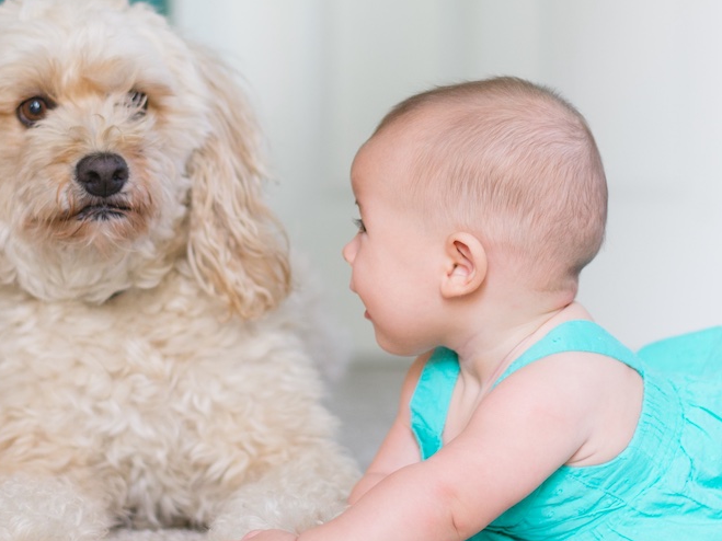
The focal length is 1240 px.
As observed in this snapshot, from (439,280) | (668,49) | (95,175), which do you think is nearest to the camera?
(439,280)

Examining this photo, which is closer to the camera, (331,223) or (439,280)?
(439,280)

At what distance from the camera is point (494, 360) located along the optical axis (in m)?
1.19

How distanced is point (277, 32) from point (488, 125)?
235 cm

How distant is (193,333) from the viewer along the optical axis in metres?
1.48

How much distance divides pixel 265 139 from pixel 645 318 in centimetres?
199

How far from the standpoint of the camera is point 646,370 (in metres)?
1.19

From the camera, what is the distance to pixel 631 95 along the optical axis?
3.36 m

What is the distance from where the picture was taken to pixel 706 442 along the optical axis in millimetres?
1174

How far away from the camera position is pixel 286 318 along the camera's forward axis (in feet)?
5.23

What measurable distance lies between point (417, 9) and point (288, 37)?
14.3 inches

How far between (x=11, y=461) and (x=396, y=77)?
216cm

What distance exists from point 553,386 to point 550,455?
0.20ft

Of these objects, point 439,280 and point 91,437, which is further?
point 91,437

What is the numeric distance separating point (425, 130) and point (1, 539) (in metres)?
0.54

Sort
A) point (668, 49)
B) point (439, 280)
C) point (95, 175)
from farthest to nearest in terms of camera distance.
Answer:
point (668, 49)
point (95, 175)
point (439, 280)

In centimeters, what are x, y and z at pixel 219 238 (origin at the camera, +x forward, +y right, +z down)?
(148, -17, -4)

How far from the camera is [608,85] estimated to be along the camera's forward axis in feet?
11.0

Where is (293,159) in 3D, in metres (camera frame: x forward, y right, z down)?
(3.42, -0.19, -0.31)

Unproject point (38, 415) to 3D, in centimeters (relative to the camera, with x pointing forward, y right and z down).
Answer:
(143, -36, 16)

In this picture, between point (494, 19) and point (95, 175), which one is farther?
point (494, 19)

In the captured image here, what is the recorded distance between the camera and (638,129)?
3.37 m

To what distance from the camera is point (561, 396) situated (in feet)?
3.58
